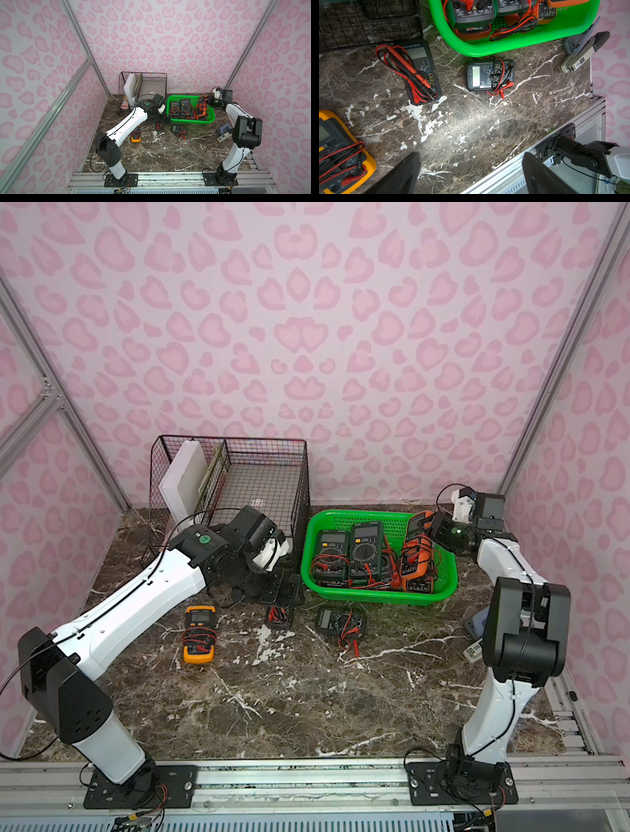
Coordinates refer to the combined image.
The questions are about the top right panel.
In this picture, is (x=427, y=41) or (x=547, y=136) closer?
(x=427, y=41)

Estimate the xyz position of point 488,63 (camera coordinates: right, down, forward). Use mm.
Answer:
(40, -69, 243)

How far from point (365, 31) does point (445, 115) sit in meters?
0.219

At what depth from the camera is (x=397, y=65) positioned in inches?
7.68

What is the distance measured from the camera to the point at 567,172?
48.8cm

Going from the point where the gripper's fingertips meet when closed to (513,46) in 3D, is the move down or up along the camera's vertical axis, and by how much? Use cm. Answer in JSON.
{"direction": "up", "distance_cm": 13.6}

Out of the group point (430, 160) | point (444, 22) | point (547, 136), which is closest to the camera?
point (444, 22)

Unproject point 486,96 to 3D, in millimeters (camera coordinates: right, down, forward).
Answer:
(43, 0, 303)

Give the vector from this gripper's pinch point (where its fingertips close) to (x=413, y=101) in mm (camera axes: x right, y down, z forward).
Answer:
(-115, -41, 124)

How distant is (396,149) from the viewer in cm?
25.0

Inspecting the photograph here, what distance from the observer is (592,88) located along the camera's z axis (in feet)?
1.581

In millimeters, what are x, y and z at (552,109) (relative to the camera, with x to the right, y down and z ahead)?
(299, 44, 397)

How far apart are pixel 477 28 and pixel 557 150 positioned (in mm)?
479

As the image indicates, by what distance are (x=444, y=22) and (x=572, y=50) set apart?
1.398 feet

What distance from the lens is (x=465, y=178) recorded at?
0.321 meters

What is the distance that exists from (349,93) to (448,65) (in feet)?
0.650

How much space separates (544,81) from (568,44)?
0.136 meters

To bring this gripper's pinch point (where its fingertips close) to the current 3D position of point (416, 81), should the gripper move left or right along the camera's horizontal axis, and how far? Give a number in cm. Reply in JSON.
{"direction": "left", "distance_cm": 10.1}

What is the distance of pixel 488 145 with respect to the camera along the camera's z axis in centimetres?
33.0

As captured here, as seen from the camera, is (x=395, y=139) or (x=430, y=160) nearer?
(x=395, y=139)

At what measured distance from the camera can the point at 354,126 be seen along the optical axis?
219 mm

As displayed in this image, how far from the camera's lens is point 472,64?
0.782 ft

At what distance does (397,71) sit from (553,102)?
0.474m

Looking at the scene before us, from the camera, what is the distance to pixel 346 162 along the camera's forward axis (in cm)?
18.8

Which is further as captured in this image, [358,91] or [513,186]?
[513,186]

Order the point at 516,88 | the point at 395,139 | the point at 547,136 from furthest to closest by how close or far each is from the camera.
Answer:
the point at 547,136 > the point at 516,88 > the point at 395,139

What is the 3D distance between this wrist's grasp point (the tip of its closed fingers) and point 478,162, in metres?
0.269
